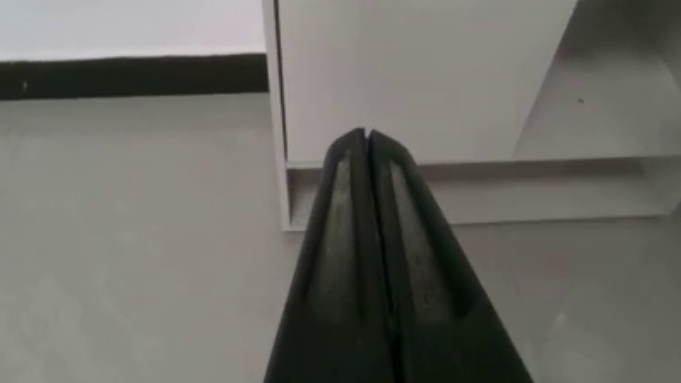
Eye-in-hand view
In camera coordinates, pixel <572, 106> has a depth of sixty-four centimetres.
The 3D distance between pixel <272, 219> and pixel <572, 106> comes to thirty-eight centimetres.
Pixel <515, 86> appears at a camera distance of fifty-one centimetres.
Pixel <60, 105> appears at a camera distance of seventy-six centimetres.
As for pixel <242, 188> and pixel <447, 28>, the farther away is pixel <242, 188>.
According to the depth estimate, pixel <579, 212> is seventy-two centimetres from the camera.
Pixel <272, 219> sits sixty-nine centimetres from the camera.
